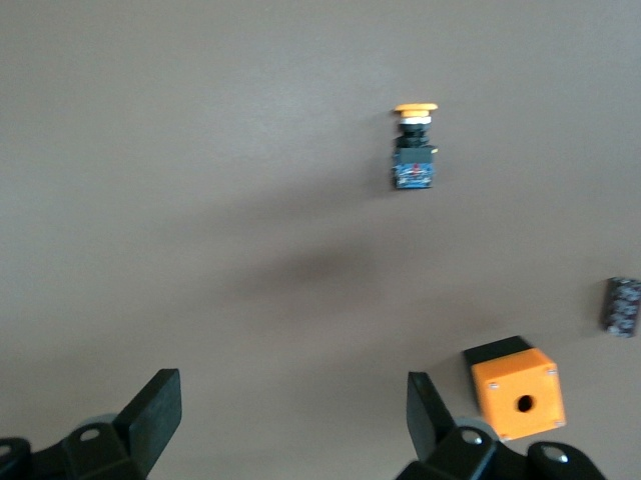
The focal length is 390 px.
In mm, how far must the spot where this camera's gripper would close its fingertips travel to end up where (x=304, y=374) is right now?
302

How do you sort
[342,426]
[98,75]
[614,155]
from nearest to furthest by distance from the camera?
[98,75]
[614,155]
[342,426]

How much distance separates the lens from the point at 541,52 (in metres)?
0.38

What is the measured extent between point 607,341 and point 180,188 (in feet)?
1.69

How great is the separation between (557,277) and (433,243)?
0.15 m

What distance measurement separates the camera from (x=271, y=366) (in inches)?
17.57

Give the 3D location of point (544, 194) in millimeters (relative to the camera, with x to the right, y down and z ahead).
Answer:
(237, -50, 412)

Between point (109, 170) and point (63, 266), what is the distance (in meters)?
0.12

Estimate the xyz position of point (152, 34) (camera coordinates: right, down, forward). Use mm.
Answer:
(-161, -196, 364)

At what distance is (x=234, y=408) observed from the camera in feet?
1.50

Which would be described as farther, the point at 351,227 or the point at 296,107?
the point at 351,227

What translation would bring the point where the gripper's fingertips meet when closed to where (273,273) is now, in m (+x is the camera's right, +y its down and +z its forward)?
(-0.042, -0.025, 0.258)

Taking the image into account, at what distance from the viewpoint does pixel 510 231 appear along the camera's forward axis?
1.377ft

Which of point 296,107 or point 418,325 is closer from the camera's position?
point 296,107

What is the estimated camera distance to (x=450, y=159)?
1.312 feet

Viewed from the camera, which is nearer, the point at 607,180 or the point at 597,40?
the point at 597,40

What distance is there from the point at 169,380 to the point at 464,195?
1.159ft

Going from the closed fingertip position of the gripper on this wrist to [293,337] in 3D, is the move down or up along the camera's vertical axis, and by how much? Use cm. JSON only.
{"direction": "down", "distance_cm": 4.9}

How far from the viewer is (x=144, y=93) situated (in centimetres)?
37.5

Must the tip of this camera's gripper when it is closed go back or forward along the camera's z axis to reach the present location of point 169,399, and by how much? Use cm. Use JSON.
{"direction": "back", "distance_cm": 2.3}

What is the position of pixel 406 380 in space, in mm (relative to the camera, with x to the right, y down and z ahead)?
(98, 165, 457)

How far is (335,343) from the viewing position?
0.44 m

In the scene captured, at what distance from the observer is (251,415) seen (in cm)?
46.0

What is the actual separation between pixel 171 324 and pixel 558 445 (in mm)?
405

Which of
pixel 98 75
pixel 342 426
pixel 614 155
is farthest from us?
pixel 342 426

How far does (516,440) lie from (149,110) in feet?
1.88

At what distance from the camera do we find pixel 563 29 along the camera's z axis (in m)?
0.38
